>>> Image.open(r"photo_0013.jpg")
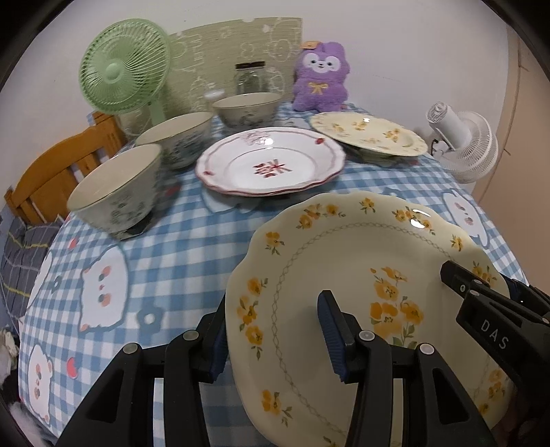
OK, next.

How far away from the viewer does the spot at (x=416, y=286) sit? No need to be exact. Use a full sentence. The spot at (x=416, y=286) appears at a camera distance of 5 inches.
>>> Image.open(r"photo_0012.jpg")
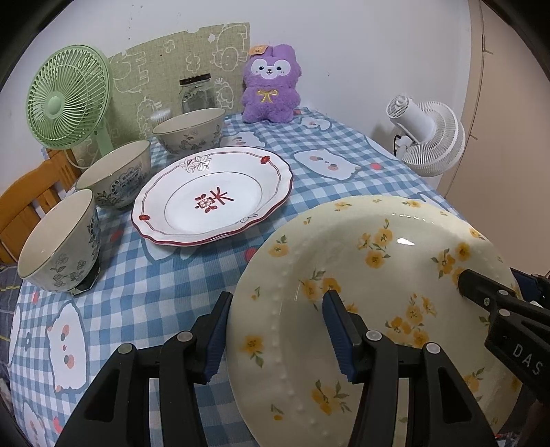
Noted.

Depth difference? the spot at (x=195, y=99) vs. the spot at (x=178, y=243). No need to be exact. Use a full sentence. The spot at (x=195, y=99) is farther from the camera than the spot at (x=178, y=243) by 8 inches.
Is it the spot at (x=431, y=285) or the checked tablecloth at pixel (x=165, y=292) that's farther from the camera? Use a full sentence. For the spot at (x=431, y=285) versus the checked tablecloth at pixel (x=165, y=292), the deeper object is the checked tablecloth at pixel (x=165, y=292).
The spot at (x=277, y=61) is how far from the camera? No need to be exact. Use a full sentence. Judging by eye, the spot at (x=277, y=61) is 14 inches from the camera.
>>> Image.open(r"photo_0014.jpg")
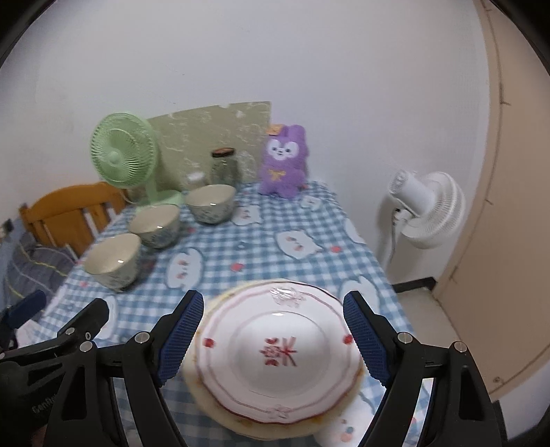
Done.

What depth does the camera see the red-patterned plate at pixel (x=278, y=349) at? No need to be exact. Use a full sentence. Measured from the camera, the red-patterned plate at pixel (x=278, y=349) is 8 inches away.
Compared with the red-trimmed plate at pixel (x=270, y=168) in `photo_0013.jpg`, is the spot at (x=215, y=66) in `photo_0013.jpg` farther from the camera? Yes.
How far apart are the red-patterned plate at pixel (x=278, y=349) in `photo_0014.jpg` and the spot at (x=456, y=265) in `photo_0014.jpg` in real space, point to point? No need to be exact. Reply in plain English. Straight-line distance, the red-patterned plate at pixel (x=278, y=349) in `photo_0014.jpg` to the spot at (x=456, y=265) in `photo_0014.jpg`: 49 inches.
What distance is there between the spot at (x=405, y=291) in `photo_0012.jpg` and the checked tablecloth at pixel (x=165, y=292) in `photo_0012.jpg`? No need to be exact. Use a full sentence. From the spot at (x=405, y=291) in `photo_0012.jpg` to the checked tablecloth at pixel (x=165, y=292) in `photo_0012.jpg` it is 7 inches.
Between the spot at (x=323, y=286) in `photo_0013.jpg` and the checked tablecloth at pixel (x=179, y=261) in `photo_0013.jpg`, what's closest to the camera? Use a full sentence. The nearer to the camera, of the spot at (x=323, y=286) in `photo_0013.jpg` and the checked tablecloth at pixel (x=179, y=261) in `photo_0013.jpg`, is the spot at (x=323, y=286) in `photo_0013.jpg`.
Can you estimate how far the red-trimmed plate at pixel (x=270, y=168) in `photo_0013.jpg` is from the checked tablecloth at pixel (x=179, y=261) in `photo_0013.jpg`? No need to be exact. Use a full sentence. In the real scene, the checked tablecloth at pixel (x=179, y=261) in `photo_0013.jpg` and the red-trimmed plate at pixel (x=270, y=168) in `photo_0013.jpg` are separated by 6 inches, point to point.
